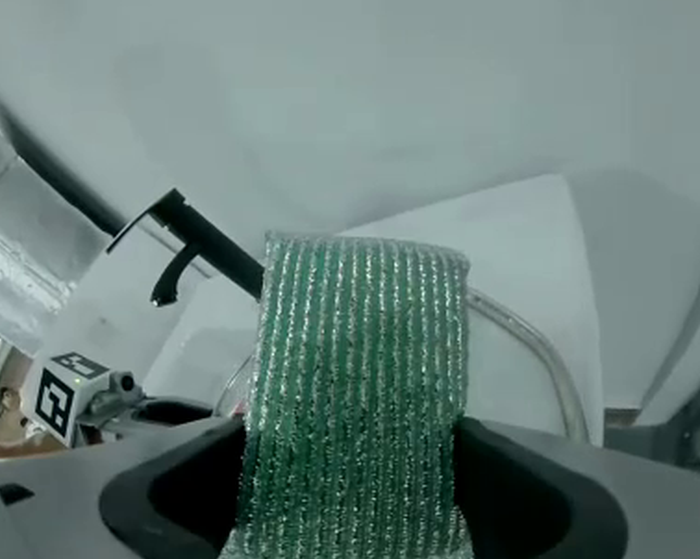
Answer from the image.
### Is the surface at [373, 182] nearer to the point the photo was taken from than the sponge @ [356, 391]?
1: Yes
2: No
2

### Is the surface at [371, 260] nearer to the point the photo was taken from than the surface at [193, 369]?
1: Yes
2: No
1

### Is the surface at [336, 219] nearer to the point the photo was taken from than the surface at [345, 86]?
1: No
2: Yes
1

